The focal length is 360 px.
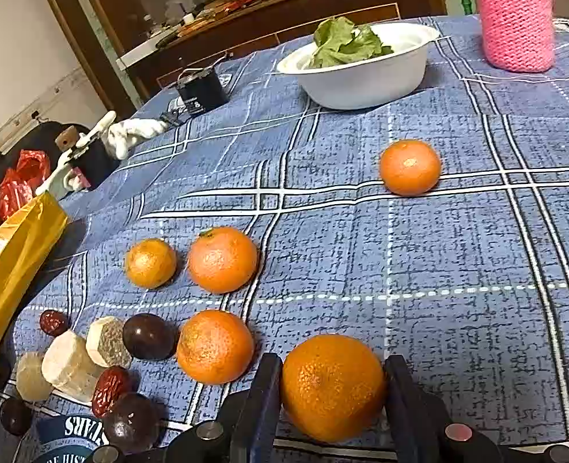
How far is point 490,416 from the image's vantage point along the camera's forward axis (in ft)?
0.310

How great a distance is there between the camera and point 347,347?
0.107 meters

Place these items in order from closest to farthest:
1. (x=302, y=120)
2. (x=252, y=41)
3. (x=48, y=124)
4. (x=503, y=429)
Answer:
(x=503, y=429)
(x=302, y=120)
(x=252, y=41)
(x=48, y=124)

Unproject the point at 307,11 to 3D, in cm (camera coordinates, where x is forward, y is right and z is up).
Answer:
(99.4, 5.2, 72.3)

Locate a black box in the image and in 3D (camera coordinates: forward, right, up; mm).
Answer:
[201, 89], at (433, -113, 188)

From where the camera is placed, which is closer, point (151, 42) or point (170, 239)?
point (170, 239)

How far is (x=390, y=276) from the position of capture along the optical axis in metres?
0.157

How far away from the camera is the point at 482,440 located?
0.204 feet

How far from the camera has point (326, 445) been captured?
0.111 m

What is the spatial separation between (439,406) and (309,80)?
26.5 cm

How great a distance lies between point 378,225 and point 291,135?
0.495ft

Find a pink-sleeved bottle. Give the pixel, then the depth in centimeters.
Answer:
(514, 6), 22.3 centimeters

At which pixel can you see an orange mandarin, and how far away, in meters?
(333, 387), 0.097 meters

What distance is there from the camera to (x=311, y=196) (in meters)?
0.227

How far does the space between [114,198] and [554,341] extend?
1.354ft

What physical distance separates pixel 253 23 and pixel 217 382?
47.76 inches

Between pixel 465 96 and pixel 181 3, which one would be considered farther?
pixel 181 3

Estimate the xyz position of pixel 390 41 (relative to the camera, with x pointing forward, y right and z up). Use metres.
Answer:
(0.307, 0.099, 0.194)

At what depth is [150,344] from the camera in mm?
164

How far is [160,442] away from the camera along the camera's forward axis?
13.7cm
